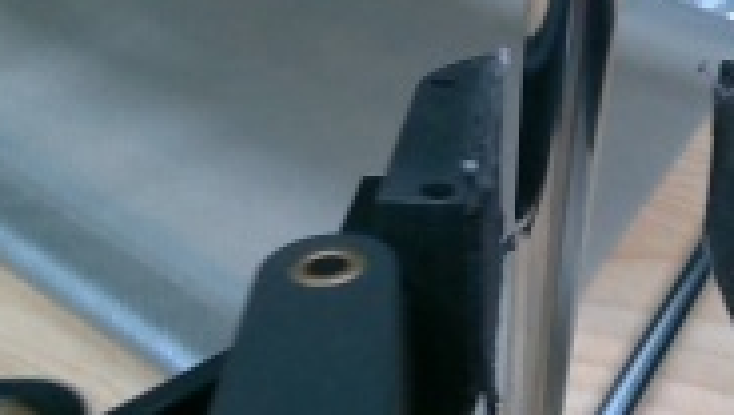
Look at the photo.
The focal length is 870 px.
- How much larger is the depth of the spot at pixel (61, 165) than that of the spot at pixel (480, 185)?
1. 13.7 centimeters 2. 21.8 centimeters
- 2
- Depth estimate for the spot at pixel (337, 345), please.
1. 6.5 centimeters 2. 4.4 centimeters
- 1
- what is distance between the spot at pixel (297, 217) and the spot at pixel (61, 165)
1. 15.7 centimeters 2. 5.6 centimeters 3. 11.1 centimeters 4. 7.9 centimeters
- 4
